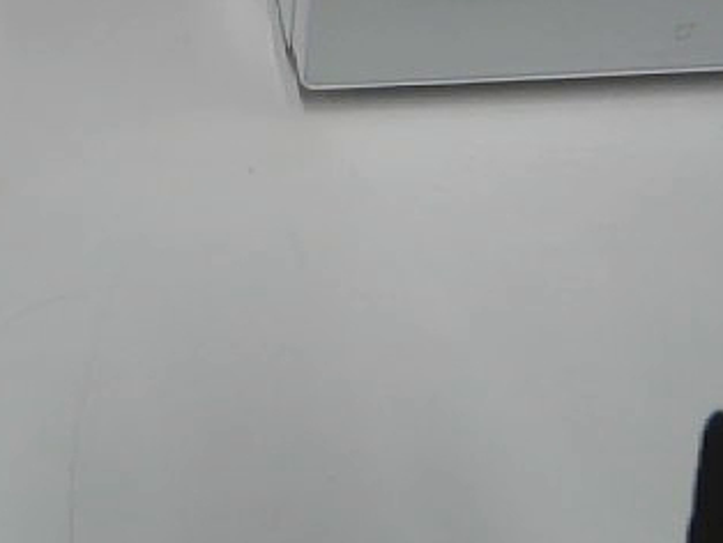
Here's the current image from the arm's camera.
camera range to point (70, 518) ... 0.399 metres
far object point (558, 217) vs point (394, 392) ... point (558, 217)
point (599, 447) range from camera ... 0.440 metres
range to point (97, 247) ... 0.481 metres
